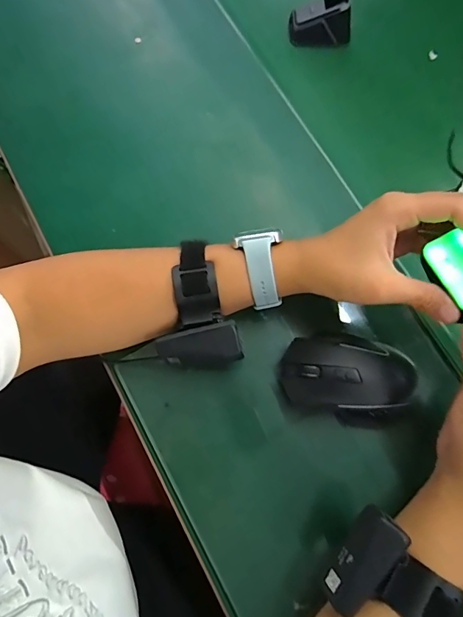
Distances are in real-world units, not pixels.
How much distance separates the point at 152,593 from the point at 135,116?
62.1 centimetres

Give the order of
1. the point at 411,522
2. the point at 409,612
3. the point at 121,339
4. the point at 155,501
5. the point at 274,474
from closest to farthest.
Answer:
1. the point at 409,612
2. the point at 411,522
3. the point at 121,339
4. the point at 274,474
5. the point at 155,501

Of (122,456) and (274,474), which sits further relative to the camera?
(122,456)

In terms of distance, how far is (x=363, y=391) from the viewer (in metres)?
0.336

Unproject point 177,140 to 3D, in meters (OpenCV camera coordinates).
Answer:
(-0.060, -0.186, 0.457)

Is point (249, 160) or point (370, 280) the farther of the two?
point (249, 160)

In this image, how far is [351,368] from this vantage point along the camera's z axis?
339 millimetres

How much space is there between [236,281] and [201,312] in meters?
0.039

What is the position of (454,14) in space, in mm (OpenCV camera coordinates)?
(336, -444, 633)

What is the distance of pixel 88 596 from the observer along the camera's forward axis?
333 millimetres

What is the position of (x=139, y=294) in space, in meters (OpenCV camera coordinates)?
(-0.072, -0.011, 0.321)

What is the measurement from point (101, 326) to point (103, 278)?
0.042 meters

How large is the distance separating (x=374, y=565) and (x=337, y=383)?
127mm

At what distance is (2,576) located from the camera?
307mm

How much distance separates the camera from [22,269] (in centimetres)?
34.1

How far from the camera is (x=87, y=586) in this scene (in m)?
0.340

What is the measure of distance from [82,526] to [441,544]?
30.3 centimetres

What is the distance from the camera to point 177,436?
1.515ft

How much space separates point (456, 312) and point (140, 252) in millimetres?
250

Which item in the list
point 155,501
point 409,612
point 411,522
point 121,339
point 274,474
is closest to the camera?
point 409,612

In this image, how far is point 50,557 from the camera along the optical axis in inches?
13.66

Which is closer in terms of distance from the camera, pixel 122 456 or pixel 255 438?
pixel 255 438

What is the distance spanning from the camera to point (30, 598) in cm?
31.1
